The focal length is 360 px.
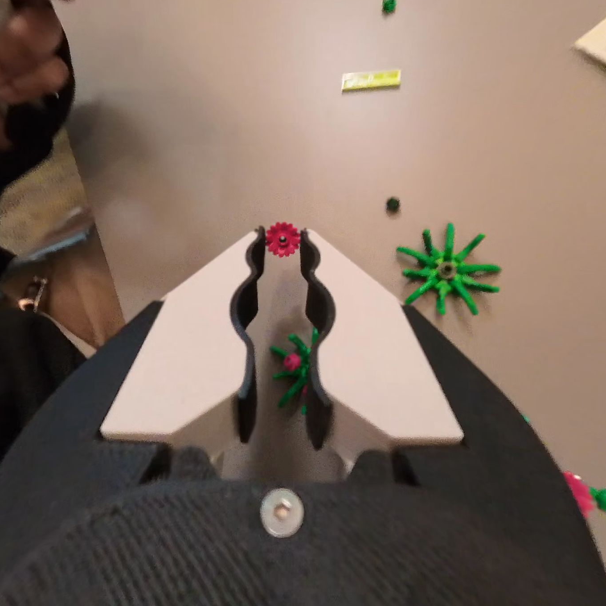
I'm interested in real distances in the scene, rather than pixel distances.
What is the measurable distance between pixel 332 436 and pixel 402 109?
0.591ft

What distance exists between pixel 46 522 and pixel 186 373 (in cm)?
3.0

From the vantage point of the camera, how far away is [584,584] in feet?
0.17

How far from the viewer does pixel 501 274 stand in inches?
6.77

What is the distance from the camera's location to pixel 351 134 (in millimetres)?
192

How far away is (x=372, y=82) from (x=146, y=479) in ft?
0.69

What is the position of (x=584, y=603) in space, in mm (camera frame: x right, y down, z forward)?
(35, 37, 52)

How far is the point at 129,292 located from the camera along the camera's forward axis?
20.2 cm

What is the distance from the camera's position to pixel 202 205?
0.20 meters

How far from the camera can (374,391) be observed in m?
0.07

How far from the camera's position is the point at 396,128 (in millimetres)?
188

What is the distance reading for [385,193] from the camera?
0.18m

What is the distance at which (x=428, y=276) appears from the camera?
0.17 metres

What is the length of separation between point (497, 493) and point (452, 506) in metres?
0.01

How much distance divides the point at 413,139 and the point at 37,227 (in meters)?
0.31

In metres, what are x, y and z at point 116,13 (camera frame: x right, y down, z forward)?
(-0.136, -0.212, 0.232)

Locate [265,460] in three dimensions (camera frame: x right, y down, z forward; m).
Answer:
(-0.018, 0.073, 0.180)
